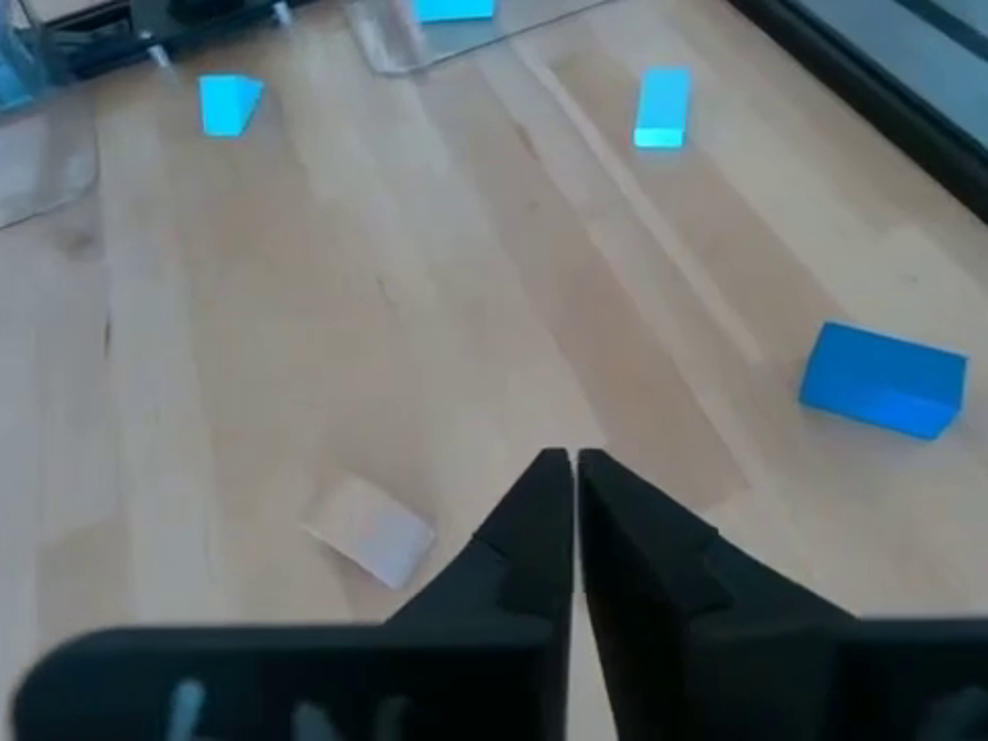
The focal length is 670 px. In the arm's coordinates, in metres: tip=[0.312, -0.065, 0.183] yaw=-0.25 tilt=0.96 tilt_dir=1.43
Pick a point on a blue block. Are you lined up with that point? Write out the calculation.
Blue block: at (881, 381)
Spot straight below the gripper: (618, 683)
Gap right in the image ≈ 0.125 m
Gap up in the image ≈ 0.116 m
Image right, in the arm's axes = (cos(yaw), sin(yaw)) = (cos(-0.25), sin(-0.25)) = (0.969, -0.247)
Image up, in the arm's axes = (-sin(yaw), cos(yaw)) = (0.247, 0.969)
Move = gap right × image right + gap up × image up = 0.125 × (0.969, -0.247) + 0.116 × (0.247, 0.969) = (0.150, 0.082) m
New position = tip + move = (0.312, -0.065) + (0.150, 0.082) = (0.462, 0.017) m
Length of the move = √(0.150² + 0.082²) = 0.171 m
Lined up (within 0.02 m)? 0.171 ≥ 0.02, so no
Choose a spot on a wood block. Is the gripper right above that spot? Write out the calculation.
Wood block: at (373, 527)
Spot straight below the gripper: (618, 683)
Gap right in the image ≈ -0.102 m
Gap up in the image ≈ 0.062 m
Image right, in the arm's axes = (cos(yaw), sin(yaw)) = (cos(-0.25), sin(-0.25)) = (0.969, -0.247)
Image up, in the arm's axes = (-sin(yaw), cos(yaw)) = (0.247, 0.969)
Move = gap right × image right + gap up × image up = -0.102 × (0.969, -0.247) + 0.062 × (0.247, 0.969) = (-0.084, 0.085) m
New position = tip + move = (0.312, -0.065) + (-0.084, 0.085) = (0.228, 0.020) m
Length of the move = √((-0.084)² + 0.085²) = 0.120 m
Lined up (within 0.02 m)? 0.120 ≥ 0.02, so no
